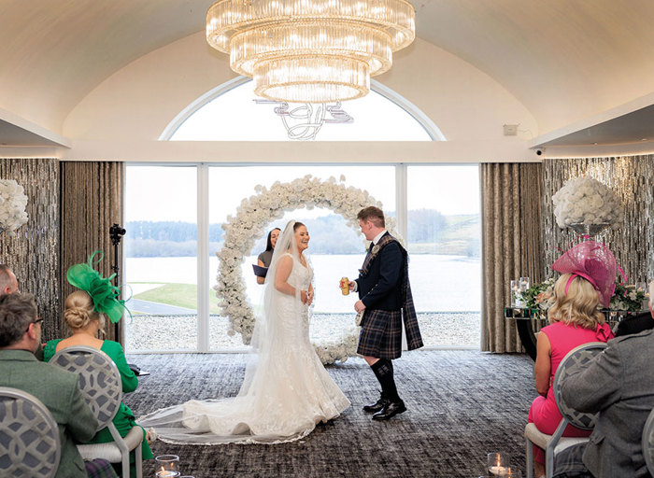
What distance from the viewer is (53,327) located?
832cm

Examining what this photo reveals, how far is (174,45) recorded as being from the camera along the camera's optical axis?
29.0 ft

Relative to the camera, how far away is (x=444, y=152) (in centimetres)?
881

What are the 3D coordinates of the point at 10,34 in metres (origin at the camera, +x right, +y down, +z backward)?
(-2.88, -1.87, -6.10)

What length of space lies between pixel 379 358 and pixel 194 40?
18.0ft

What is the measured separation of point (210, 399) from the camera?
610 centimetres

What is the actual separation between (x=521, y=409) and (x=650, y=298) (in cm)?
332

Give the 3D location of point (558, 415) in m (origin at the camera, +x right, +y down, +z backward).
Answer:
(1.13, 0.87, -3.28)

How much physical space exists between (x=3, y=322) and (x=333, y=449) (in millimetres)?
2770

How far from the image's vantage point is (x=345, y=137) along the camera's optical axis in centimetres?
911

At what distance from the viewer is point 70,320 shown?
330cm

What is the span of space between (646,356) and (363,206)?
5.51 metres

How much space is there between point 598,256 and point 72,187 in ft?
22.5

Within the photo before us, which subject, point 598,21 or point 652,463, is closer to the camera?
point 652,463

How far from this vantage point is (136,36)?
318 inches

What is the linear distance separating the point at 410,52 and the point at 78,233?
16.3 feet

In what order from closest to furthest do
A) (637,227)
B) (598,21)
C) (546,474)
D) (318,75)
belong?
(546,474), (318,75), (598,21), (637,227)

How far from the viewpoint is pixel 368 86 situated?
537 cm

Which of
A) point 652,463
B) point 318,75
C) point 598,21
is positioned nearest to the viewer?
point 652,463

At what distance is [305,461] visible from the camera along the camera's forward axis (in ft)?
14.4

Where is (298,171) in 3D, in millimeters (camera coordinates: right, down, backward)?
(-381, -906, -8953)

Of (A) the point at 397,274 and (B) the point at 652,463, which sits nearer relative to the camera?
(B) the point at 652,463

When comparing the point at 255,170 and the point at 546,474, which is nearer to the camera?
the point at 546,474
